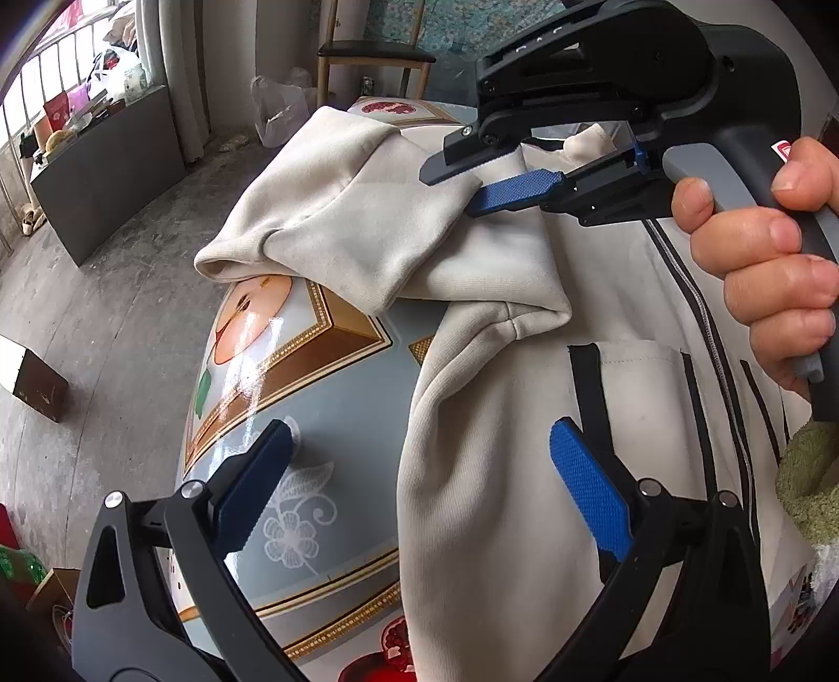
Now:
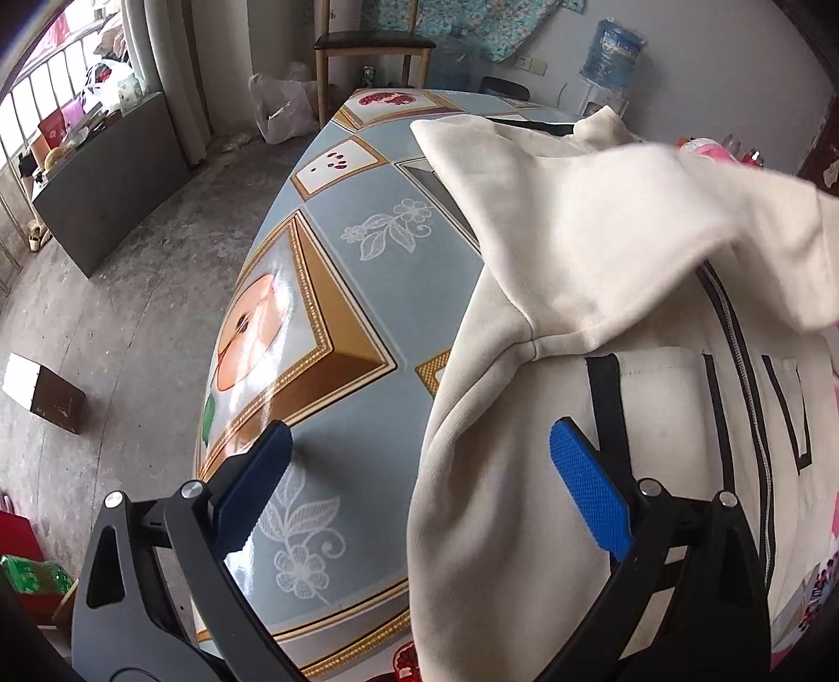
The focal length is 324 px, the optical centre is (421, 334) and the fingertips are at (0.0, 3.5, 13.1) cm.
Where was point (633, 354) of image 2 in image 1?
[613, 345]
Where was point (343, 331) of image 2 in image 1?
[343, 309]
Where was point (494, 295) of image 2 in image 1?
[478, 279]
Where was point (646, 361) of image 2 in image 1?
[625, 352]
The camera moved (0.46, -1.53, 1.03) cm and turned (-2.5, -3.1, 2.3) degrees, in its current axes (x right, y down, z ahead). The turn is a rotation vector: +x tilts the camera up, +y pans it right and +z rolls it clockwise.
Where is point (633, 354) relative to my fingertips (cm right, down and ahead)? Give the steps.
Match in image 1: (613, 345)
Lens distortion: too large to triangulate
Estimated depth ≈ 14.1 cm
Right of the camera ≈ 11.0 cm
Down from the camera ≈ 1.1 cm
Offset = (right, down, depth) - fingertips = (11.0, 1.1, 14.1) - (0.0, 3.5, 13.1) = (11.0, -2.4, 1.0) cm
Would the fingertips close on that exact spot? no
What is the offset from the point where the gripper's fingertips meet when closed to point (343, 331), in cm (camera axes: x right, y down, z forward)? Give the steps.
Match in image 1: (343, 309)
Lens distortion: small
Corrected for the turn = (343, 309) rotated by (2.5, 3.1, -2.3) degrees = (360, 298)
Disparity in y = 298 - 331 = -33 px
Pixels from centre = 298 - 334 = -36 px
Depth = (focal length * move down - pixels from centre * move ahead) / disparity = (324 * (-1.53) - (-36) * 1.03) / (-33) = (-495.72 - (-37.08)) / (-33) = -458.64 / (-33) = 13.9 cm
Right of the camera = (x - centre x) * depth / focal length = (343 - 421) * 13.9 / 324 = -3.3 cm
Down from the camera = (y - centre y) * depth / focal length = (331 - 334) * 13.9 / 324 = -0.1 cm
Offset = (right, down, depth) - fingertips = (-3.3, -0.1, 13.9) - (0.0, 3.5, 13.1) = (-3.3, -3.6, 0.8) cm
Would the fingertips close on that exact spot? no
